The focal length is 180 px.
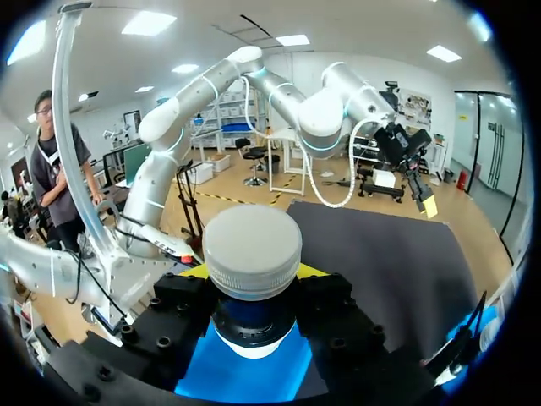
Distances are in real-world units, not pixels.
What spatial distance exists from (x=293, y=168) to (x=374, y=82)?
2.832 metres

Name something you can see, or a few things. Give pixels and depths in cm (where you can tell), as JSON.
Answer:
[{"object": "blue bin floor", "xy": [227, 376]}, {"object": "grey cap", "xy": [253, 249], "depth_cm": 6.4}]

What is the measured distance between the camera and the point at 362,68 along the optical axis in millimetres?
2659

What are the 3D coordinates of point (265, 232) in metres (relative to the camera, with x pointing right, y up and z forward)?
(0.002, -0.014, 0.071)

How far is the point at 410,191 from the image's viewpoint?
210.2 centimetres

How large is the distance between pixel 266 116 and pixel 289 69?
4.312 feet

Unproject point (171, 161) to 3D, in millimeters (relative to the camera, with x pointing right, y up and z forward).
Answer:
(-258, 106, 464)

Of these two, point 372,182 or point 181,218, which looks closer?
point 181,218

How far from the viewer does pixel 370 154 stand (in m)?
2.778

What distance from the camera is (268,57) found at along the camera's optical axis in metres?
3.345

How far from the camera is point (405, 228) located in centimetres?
43.7

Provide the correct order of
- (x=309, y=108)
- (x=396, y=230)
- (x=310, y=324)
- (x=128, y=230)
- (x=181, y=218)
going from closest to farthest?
(x=310, y=324) < (x=309, y=108) < (x=128, y=230) < (x=396, y=230) < (x=181, y=218)

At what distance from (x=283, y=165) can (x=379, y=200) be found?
1.687 metres

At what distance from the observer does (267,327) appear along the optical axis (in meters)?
0.080

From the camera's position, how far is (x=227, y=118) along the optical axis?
4.235m

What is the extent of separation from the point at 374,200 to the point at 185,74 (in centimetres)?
517.9

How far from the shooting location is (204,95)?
1.434ft
